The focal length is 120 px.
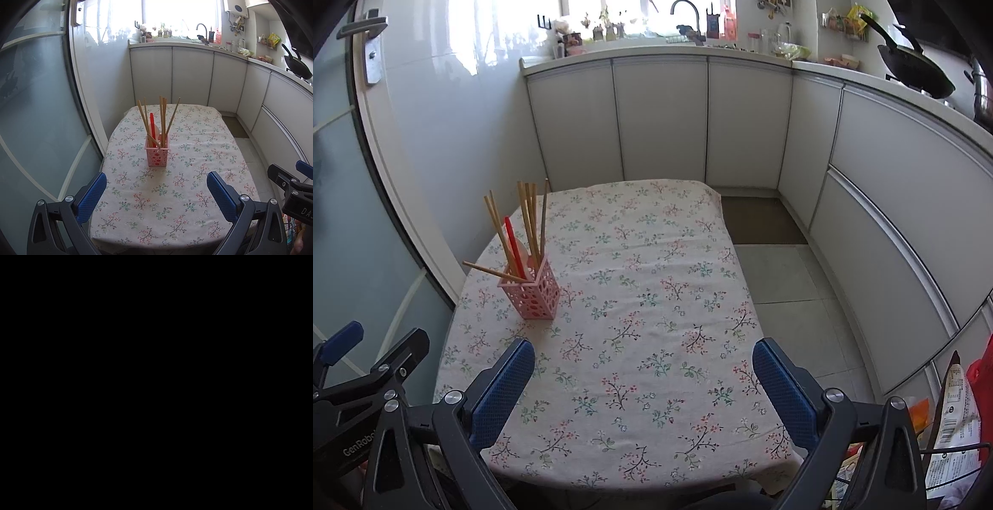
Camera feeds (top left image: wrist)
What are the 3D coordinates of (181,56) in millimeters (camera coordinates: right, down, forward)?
(233, -759, 929)

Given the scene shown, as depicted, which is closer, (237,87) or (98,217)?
(98,217)

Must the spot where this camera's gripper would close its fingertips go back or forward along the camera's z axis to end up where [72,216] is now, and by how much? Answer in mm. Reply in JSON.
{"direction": "back", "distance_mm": 84}

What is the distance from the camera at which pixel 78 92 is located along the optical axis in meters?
0.287

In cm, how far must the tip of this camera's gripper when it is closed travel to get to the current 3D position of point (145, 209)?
26.8

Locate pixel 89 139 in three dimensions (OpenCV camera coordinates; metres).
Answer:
(-0.240, 0.005, 0.379)

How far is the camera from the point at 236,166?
0.419 metres

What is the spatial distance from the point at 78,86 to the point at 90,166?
0.935ft

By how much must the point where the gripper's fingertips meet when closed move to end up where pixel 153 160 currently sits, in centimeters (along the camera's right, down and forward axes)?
(-1.3, 4.5, 29.3)

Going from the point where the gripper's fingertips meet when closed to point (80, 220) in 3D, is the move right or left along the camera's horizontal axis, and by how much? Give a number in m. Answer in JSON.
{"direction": "left", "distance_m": 0.051}

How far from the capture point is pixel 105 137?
0.489 metres

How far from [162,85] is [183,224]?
1169 millimetres

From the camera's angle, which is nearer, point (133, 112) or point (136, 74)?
point (133, 112)

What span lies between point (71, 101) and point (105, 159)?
26.6 cm

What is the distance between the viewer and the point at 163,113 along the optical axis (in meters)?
0.399

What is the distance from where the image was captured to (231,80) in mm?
990

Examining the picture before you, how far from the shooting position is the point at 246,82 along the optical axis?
921mm

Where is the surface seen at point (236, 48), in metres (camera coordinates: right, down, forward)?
(1.036, -1.175, 0.987)

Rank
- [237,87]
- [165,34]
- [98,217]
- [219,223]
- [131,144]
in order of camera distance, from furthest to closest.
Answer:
1. [165,34]
2. [237,87]
3. [131,144]
4. [98,217]
5. [219,223]

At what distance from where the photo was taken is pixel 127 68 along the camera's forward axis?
95.8cm

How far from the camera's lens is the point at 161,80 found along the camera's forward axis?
3.659 ft

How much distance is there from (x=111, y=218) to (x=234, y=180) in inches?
17.75

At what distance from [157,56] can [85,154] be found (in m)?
1.046

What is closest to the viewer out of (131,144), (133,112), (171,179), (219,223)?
(219,223)

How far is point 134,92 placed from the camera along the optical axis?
1.229 metres

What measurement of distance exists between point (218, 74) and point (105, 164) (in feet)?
4.046

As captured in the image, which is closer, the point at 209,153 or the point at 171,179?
the point at 171,179
